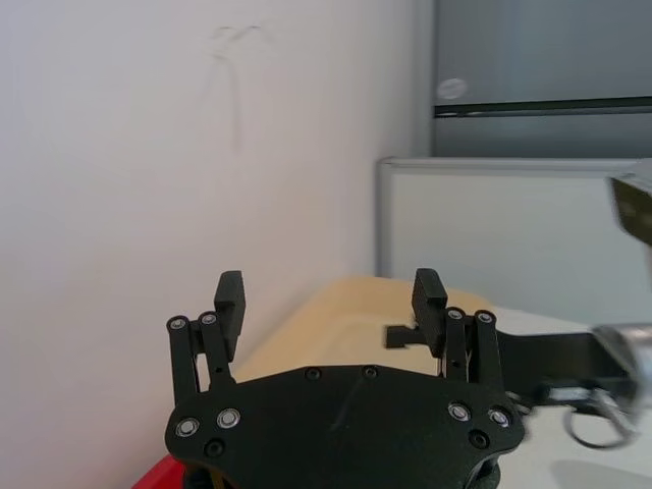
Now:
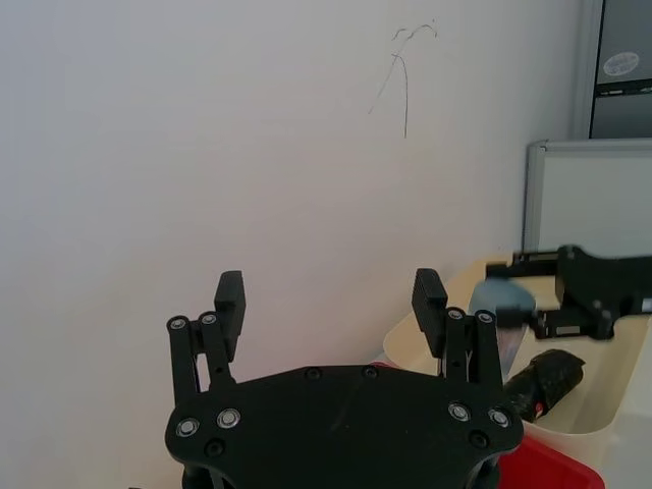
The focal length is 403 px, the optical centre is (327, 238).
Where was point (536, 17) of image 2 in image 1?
[375, 32]
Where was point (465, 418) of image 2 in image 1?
on the gripper
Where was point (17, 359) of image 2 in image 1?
out of view
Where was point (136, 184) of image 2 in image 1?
out of view
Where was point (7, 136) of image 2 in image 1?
out of view
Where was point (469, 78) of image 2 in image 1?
[306, 88]
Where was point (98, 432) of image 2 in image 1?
out of view
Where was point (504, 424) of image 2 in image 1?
on the gripper
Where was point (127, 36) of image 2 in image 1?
out of view
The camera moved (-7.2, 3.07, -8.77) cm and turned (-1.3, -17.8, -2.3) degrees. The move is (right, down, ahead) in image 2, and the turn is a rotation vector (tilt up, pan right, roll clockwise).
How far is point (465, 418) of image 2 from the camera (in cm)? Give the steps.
Same point in image 1: it moves with the camera, so can't triangulate
Estimated depth: about 10.9 cm
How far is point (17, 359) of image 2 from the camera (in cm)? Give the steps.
Same point in image 1: out of view, so can't triangulate
Estimated depth: about 28.7 cm
